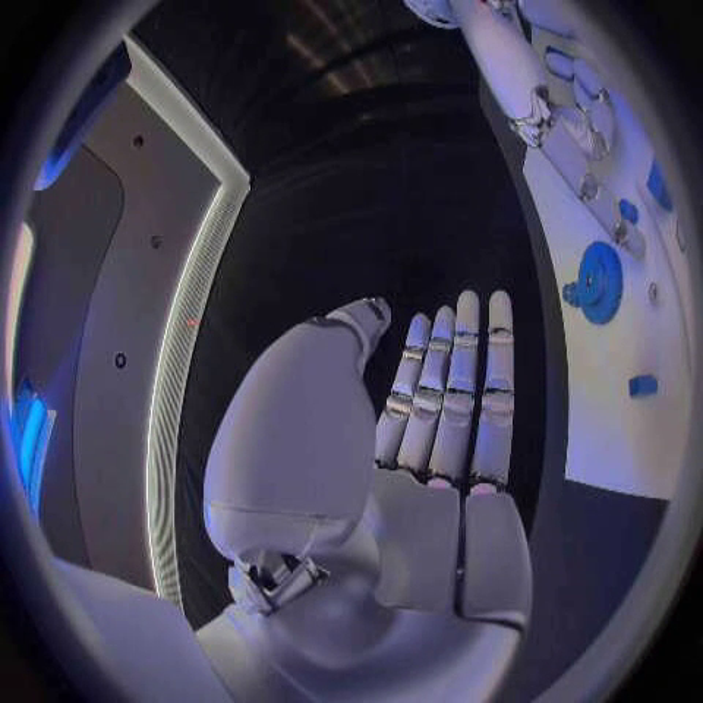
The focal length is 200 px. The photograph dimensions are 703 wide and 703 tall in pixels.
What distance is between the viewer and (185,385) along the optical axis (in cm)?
85.6

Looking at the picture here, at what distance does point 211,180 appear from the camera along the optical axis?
3.068ft

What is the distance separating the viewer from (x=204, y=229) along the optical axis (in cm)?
94.3

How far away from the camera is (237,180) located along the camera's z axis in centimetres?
107.7

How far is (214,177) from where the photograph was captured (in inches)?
37.25

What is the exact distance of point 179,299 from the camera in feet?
2.81
